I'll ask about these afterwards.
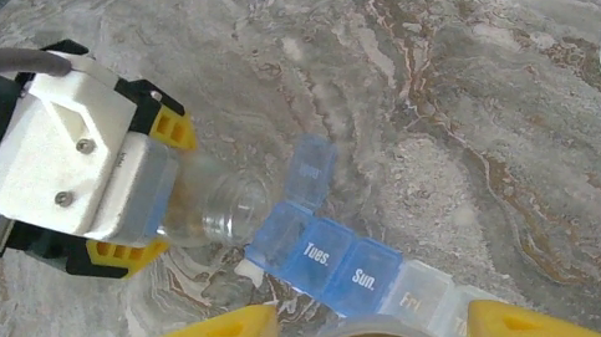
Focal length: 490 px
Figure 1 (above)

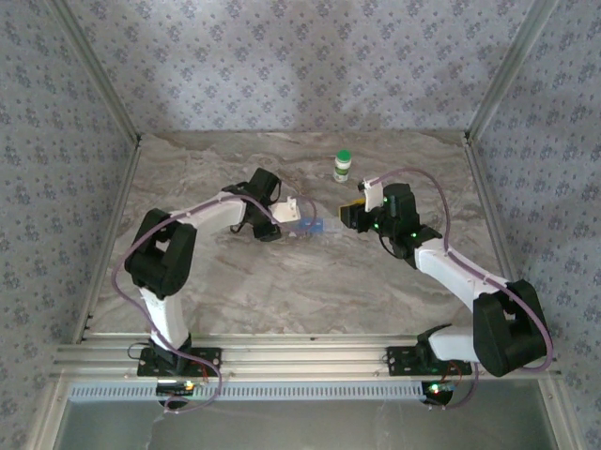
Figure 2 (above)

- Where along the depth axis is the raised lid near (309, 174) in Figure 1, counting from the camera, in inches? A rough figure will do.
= 12
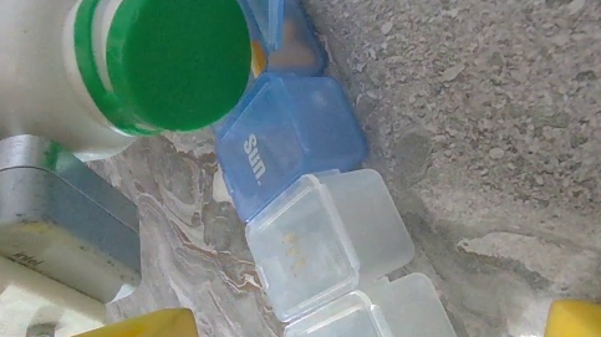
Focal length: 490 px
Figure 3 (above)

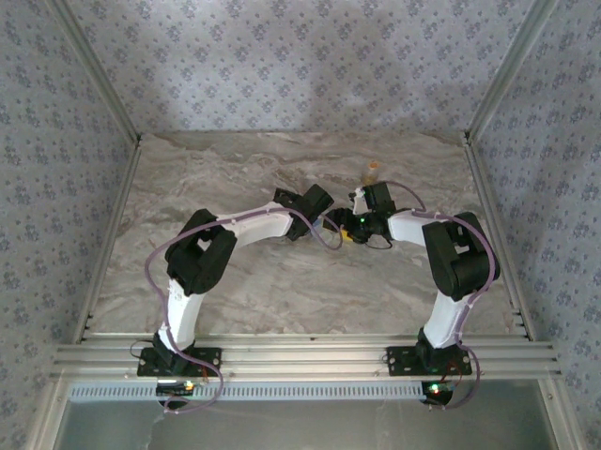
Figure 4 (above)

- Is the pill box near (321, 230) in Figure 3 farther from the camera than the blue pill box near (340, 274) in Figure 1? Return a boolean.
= false
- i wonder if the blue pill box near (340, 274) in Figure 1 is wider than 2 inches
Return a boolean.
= false
